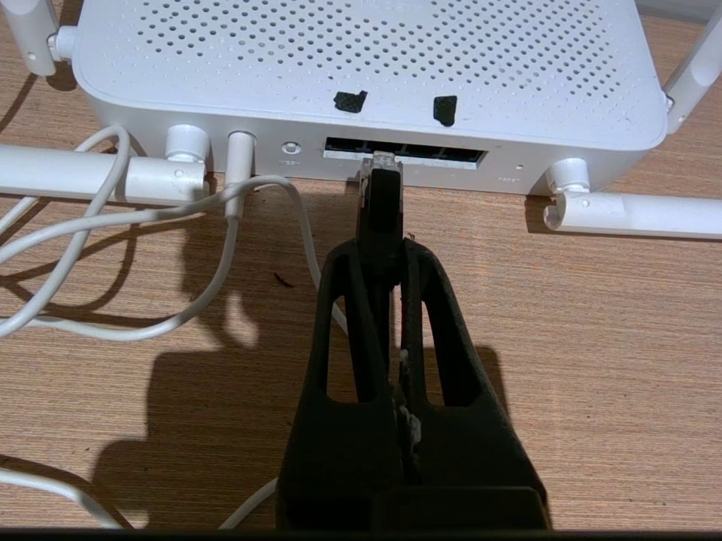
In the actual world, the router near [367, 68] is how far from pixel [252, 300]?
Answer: 0.085 metres
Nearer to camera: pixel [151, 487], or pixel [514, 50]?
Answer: Pixel [151, 487]
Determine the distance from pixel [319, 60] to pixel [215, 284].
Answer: 0.079 metres
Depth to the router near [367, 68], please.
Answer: 0.159 metres
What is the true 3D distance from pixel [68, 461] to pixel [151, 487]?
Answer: 0.026 metres
